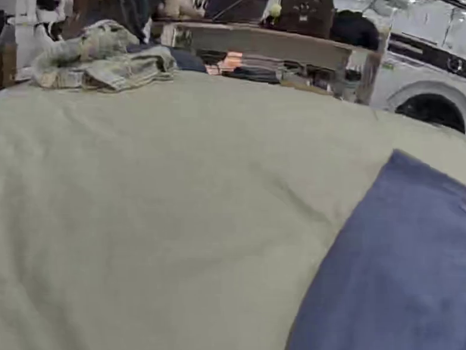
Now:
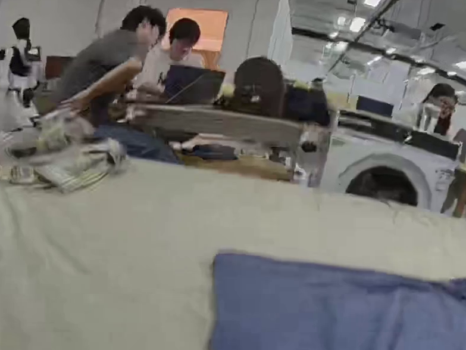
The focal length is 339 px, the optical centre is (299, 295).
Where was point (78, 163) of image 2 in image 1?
[126, 66]
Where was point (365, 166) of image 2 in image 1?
[414, 92]
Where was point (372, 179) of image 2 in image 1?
[418, 106]
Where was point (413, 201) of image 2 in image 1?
[463, 132]
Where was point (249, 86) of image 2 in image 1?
[297, 6]
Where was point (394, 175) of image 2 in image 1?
[443, 104]
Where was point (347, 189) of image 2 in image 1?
[398, 113]
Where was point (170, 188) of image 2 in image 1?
[223, 92]
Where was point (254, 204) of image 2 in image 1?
[311, 109]
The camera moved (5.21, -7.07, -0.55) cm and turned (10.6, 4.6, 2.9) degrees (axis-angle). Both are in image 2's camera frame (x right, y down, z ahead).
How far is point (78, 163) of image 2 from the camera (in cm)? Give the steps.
Match in image 1: (126, 66)
Lens distortion: too large to triangulate
Depth by eye ≈ 63.7 cm
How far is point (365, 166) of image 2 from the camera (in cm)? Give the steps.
Match in image 1: (414, 92)
Lens distortion: too large to triangulate
Depth by eye ≈ 138.6 cm
